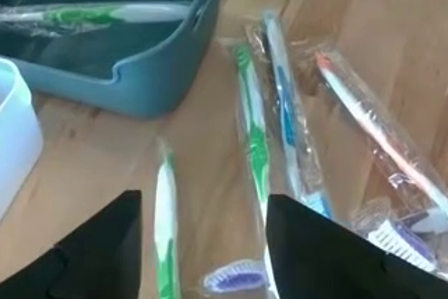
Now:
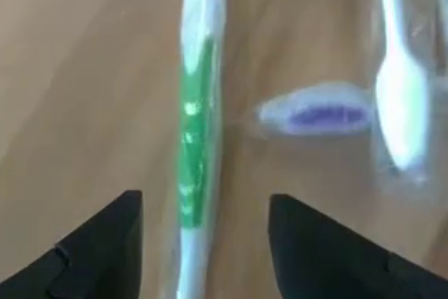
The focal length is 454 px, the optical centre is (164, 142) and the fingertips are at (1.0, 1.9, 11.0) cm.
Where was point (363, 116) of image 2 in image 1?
[259, 277]
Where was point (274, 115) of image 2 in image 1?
[211, 282]
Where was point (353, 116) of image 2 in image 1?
[254, 278]
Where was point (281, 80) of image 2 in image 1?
[215, 259]
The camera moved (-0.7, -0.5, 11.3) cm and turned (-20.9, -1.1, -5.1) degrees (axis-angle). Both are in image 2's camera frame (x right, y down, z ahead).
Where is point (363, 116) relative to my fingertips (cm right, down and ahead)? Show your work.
Same point in image 1: (259, 277)
Lens distortion: small
Corrected for the turn = (259, 277) rotated by (20.9, 1.1, 5.1) degrees = (259, 116)
Disparity in x = 259 − 363 = -104 px
Pixels from centre = 259 − 164 = 95 px
Depth = (focal length × move right − pixels from centre × move ahead) / disparity = (454 × (-0.7) − 95 × 11.3) / (-104) = (-317.8 − 1073.5) / (-104) = -1391.3 / (-104) = 13.4 cm
Right of the camera = (x − centre x) × depth / focal length = (363 − 164) × 13.4 / 454 = 5.9 cm
Down from the camera = (y − centre y) × depth / focal length = (116 − 142) × 13.4 / 454 = -0.8 cm
From the fingertips = (right, down, depth) − fingertips = (5.9, -0.8, 13.4) − (1.0, 1.9, 11.0) = (4.9, -2.7, 2.4) cm
Between the fingers? no
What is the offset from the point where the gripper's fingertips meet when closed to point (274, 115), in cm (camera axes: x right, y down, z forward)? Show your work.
Same point in image 1: (211, 282)
Lens distortion: small
Corrected for the turn = (211, 282) rotated by (20.9, 1.1, 5.1) degrees = (213, 116)
Disparity in x = 213 − 274 = -61 px
Pixels from centre = 213 − 164 = 49 px
Depth = (focal length × move right − pixels from centre × move ahead) / disparity = (454 × (-0.7) − 49 × 11.3) / (-61) = (-317.8 − 553.7) / (-61) = -871.5 / (-61) = 14.3 cm
Right of the camera = (x − centre x) × depth / focal length = (274 − 164) × 14.3 / 454 = 3.5 cm
Down from the camera = (y − centre y) × depth / focal length = (115 − 142) × 14.3 / 454 = -0.9 cm
From the fingertips = (right, down, depth) − fingertips = (3.5, -0.9, 14.3) − (1.0, 1.9, 11.0) = (2.5, -2.8, 3.3) cm
Between the fingers? no
